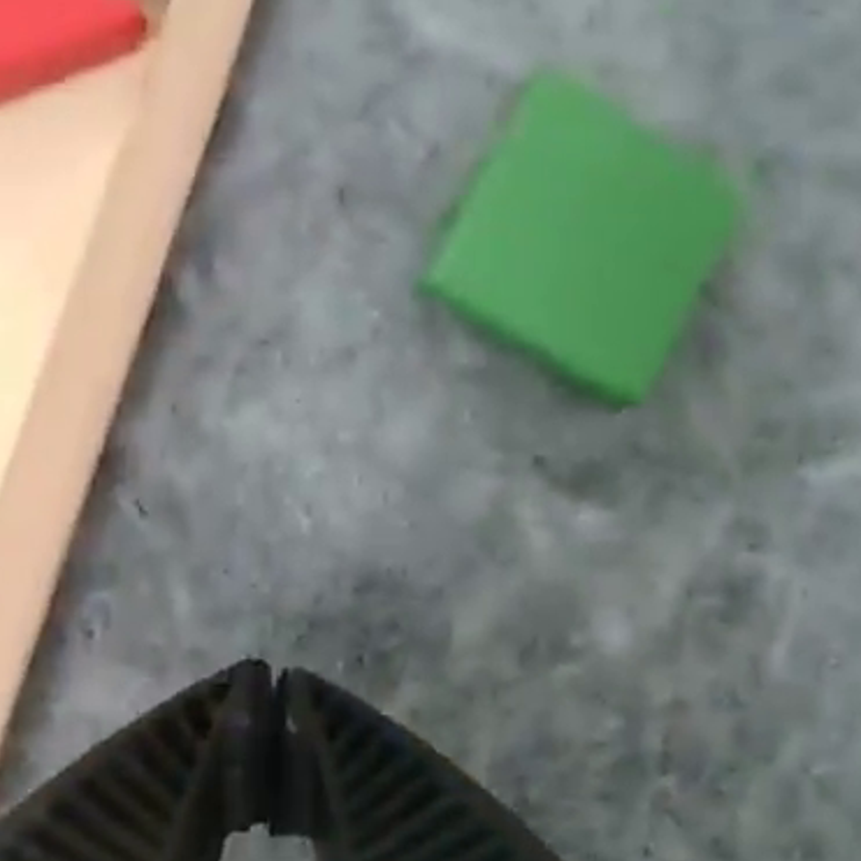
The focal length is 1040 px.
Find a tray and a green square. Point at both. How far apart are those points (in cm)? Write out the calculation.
Tray: at (82, 416), depth ≈ 13.7 cm
Green square: at (581, 233), depth ≈ 14.8 cm
Difference in the image plane ≈ 7.3 cm
Depth difference = 14.8 − 13.7 = 1.1 cm
Straight-line distance = √(difference in the image plane² + depth difference²) = √(7.3² + 1.1²) = 7.4 cm
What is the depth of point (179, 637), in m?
0.143
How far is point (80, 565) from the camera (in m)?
0.141
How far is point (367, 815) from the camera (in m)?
0.102
